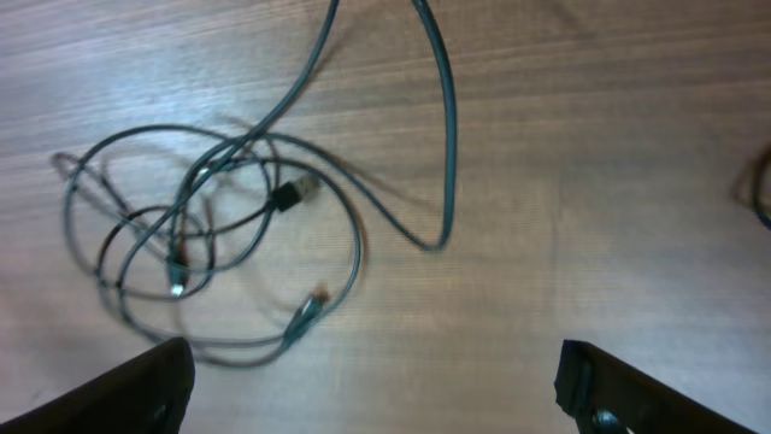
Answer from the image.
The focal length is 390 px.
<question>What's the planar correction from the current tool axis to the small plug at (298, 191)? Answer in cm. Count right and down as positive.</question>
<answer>-5.6, 2.1</answer>
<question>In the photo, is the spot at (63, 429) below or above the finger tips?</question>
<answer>below</answer>
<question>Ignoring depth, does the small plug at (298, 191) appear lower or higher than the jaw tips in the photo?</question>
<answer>higher</answer>
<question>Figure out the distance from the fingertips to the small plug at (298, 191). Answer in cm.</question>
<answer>18.0</answer>
